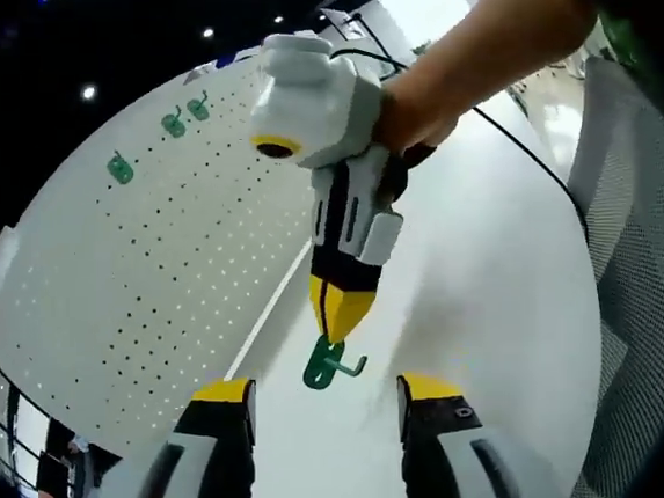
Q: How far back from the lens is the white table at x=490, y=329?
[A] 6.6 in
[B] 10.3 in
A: [A] 6.6 in
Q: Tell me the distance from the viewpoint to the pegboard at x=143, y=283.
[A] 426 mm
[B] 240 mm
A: [B] 240 mm
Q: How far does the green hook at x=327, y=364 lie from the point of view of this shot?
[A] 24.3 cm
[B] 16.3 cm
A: [B] 16.3 cm
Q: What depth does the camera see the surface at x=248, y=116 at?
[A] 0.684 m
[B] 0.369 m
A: [B] 0.369 m
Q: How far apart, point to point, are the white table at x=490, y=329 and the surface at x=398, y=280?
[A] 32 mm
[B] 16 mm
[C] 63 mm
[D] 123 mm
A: [D] 123 mm
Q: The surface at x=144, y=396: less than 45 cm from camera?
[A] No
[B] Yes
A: [B] Yes
